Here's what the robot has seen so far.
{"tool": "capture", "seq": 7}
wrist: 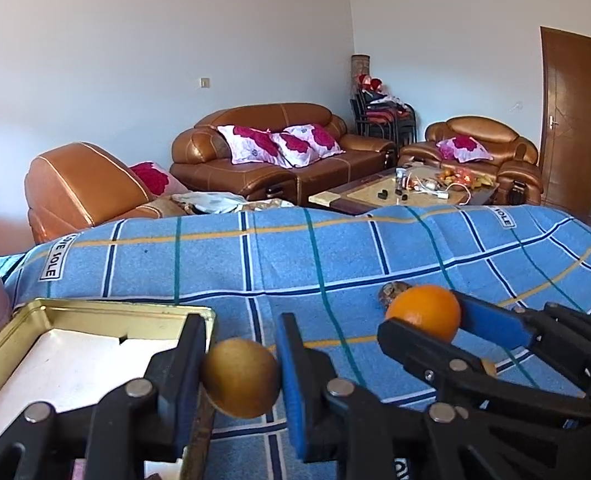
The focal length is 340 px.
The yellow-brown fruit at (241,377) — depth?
9.3 cm
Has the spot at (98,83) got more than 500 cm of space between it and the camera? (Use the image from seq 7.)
no
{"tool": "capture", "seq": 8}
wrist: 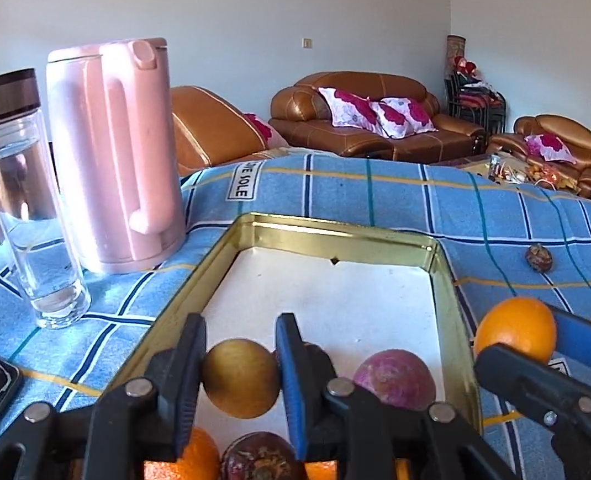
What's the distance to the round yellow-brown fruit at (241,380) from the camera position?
9.3 cm
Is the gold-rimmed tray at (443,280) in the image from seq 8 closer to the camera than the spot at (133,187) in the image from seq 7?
yes
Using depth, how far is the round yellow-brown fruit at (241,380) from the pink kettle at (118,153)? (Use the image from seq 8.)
23.6 cm
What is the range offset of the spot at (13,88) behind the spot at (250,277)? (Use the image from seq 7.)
108.9 cm
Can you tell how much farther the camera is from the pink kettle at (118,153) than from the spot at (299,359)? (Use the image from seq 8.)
15.9 cm
